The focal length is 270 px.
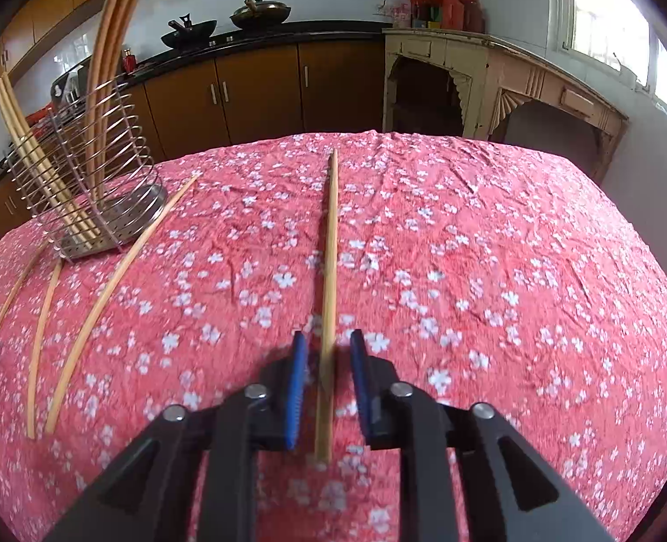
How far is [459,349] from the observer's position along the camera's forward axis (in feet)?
0.412

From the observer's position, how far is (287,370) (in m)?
0.089

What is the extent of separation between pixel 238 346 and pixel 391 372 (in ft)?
0.259

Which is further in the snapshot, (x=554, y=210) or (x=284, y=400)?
(x=554, y=210)

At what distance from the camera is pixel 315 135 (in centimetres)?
29.2

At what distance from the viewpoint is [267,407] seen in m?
0.073

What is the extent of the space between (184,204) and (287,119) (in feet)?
3.848

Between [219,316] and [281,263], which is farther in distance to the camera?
[281,263]

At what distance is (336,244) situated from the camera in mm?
173

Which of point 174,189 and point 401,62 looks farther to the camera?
point 401,62

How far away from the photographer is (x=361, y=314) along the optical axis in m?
0.141

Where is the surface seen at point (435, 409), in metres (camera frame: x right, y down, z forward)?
(0.030, 0.040, 0.067)

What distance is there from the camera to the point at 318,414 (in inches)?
4.16

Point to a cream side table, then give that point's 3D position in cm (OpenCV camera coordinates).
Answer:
(505, 84), at (40.3, -43.5, 41.9)

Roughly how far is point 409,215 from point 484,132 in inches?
21.48

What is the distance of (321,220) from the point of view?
19.1 cm

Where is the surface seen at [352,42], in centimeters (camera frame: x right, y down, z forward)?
(9.4, -103.0, 89.1)

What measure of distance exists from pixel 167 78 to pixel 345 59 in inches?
32.83
